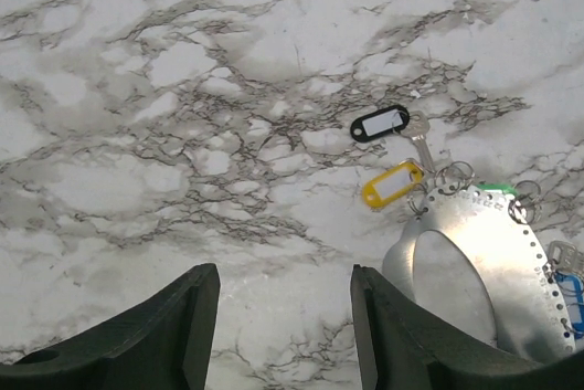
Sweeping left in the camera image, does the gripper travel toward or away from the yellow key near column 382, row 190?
away from

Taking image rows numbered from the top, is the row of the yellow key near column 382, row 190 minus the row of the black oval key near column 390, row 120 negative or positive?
positive

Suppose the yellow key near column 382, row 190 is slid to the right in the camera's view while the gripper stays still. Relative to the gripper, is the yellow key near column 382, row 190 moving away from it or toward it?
away from it

